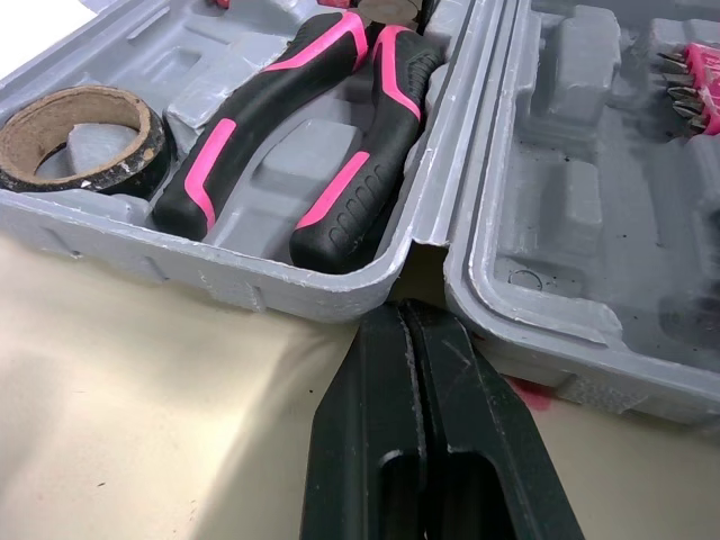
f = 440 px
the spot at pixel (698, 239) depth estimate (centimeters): 10.7
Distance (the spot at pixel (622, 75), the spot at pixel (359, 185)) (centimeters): 11.6
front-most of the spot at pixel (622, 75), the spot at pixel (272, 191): spot at pixel (272, 191)
